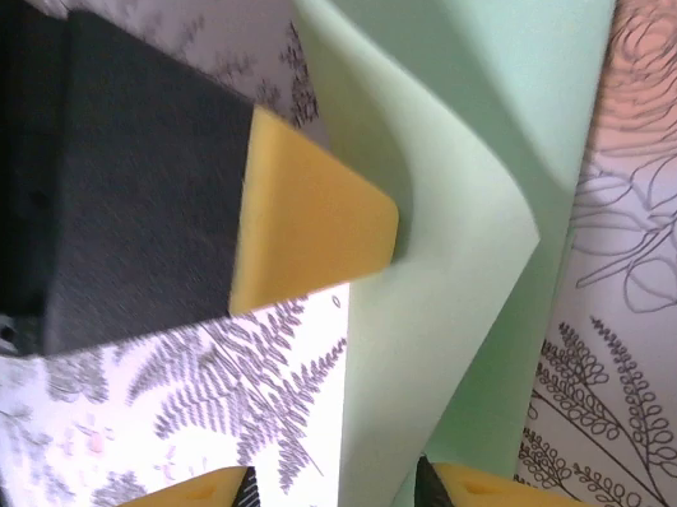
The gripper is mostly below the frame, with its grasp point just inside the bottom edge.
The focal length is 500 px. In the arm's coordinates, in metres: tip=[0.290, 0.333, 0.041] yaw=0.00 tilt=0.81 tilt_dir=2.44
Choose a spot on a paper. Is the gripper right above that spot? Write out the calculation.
Paper: at (444, 107)
Where the gripper would land: (404, 459)
Gap right in the image ~ 0.014 m
Gap up in the image ~ 0.075 m
Image right, in the arm's axes = (cos(yaw), sin(yaw)) = (cos(0.00), sin(0.00)) = (1.000, 0.000)
Image up, in the arm's axes = (-sin(yaw), cos(yaw)) = (0.000, 1.000)
Move = gap right * image right + gap up * image up = 0.014 * (1.000, 0.000) + 0.075 * (0.000, 1.000) = (0.014, 0.075) m
Target = tip + move = (0.290, 0.333) + (0.014, 0.075) = (0.304, 0.408) m
Length of the move = sqrt(0.014**2 + 0.075**2) = 0.076 m
Lined up (within 0.02 m)? 0.076 >= 0.02, so no
